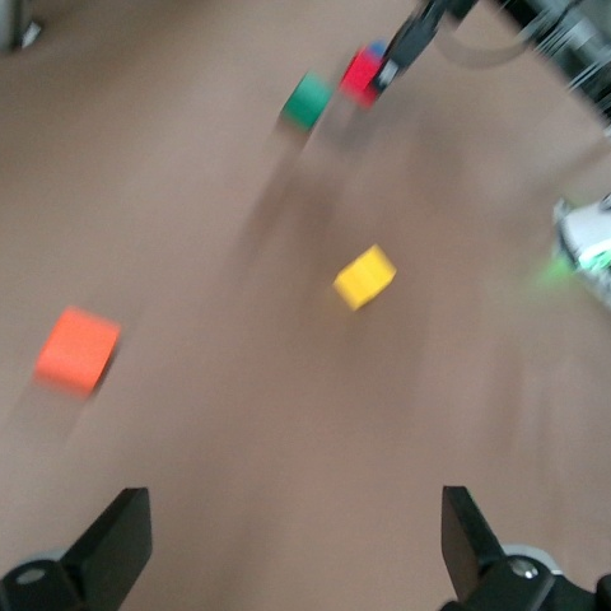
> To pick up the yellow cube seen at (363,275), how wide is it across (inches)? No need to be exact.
2
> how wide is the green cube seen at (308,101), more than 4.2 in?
No
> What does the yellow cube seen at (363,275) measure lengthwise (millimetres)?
82
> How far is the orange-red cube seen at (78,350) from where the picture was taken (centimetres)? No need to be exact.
43
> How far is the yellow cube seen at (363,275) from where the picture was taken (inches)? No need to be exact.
26
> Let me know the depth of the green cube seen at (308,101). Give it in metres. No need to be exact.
0.73
